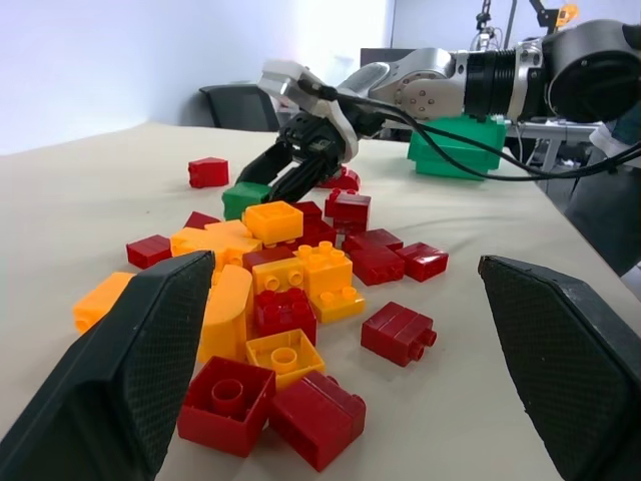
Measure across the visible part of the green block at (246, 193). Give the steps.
Real size ≈ 4.3 cm
Edges: (223, 211), (259, 184)
Size in the image = √((259 - 223)² + (211 - 184)²) = 45 px
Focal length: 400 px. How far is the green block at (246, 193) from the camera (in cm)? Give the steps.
Depth = focal length · real size / size in the image = 400 · 4.3 / 45 = 38.2 cm
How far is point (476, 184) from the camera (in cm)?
57.1
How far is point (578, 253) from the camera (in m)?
0.367
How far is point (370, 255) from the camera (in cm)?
31.2
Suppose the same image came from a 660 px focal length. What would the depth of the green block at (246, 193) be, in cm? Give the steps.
Depth = focal length · real size / size in the image = 660 · 4.3 / 45 = 63.1 cm
